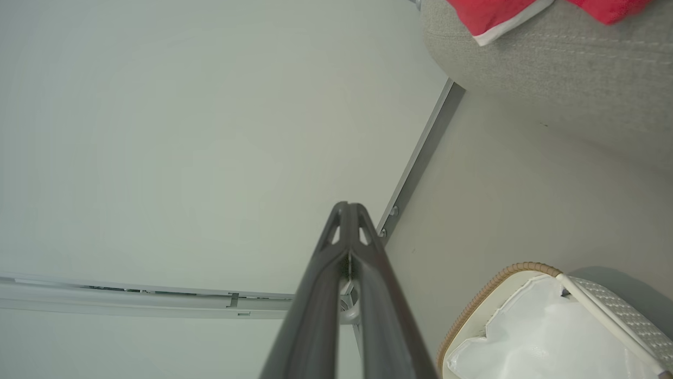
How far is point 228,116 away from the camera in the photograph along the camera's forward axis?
0.642 metres

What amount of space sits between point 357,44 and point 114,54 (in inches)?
19.24

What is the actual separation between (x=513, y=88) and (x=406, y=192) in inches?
25.94

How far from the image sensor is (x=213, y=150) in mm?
673

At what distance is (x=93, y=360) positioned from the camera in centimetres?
64.3

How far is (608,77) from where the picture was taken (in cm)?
16.7

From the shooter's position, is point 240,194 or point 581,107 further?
point 240,194

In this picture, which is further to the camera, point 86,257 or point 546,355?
point 86,257

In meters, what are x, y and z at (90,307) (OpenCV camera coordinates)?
(-0.717, 0.343, 0.753)

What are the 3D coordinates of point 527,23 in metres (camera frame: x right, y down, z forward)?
(0.144, -0.126, 0.209)

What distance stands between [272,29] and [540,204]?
62.3 cm

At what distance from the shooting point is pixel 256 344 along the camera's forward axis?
0.789 metres

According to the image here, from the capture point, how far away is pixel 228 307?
0.880m

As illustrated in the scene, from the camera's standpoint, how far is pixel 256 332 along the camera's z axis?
2.687 ft

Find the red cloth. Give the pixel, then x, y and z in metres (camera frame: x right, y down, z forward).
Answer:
[493, 9], at (0.115, -0.132, 0.204)

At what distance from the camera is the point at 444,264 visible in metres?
0.697

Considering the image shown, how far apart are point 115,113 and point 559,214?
0.893 m
